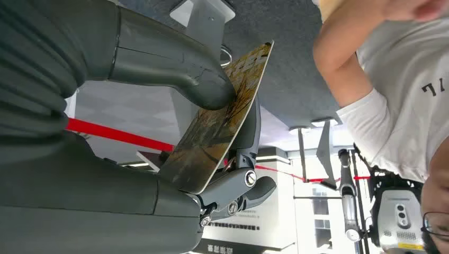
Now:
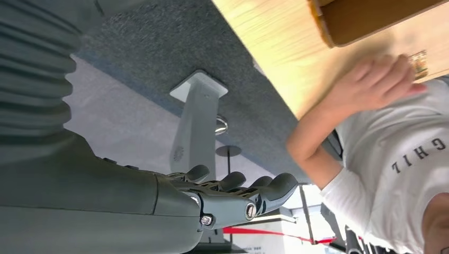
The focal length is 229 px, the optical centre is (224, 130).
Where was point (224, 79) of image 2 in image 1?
[231, 0]
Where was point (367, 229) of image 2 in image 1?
[380, 151]
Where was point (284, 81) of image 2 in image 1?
out of view
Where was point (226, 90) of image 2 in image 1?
[233, 14]
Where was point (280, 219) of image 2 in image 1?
[276, 160]
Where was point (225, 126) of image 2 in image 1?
[229, 60]
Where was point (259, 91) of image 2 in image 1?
[270, 18]
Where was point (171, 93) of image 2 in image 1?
[171, 14]
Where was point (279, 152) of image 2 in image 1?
[283, 91]
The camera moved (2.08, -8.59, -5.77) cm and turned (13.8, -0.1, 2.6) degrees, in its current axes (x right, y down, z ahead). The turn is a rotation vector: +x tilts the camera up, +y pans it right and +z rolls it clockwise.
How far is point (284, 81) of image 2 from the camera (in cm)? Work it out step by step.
In image 1: out of view, so can't triangulate
Depth by eye ~ 45.4 cm
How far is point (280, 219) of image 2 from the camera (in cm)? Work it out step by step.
In image 1: (276, 160)
Lens distortion: small
Corrected for the turn = (276, 160) rotated by (-13.8, 0.1, -2.6) degrees = (282, 216)
Parallax in y = 216 - 219 = -3 px, too small to triangulate
Depth by eye ~ 425.3 cm
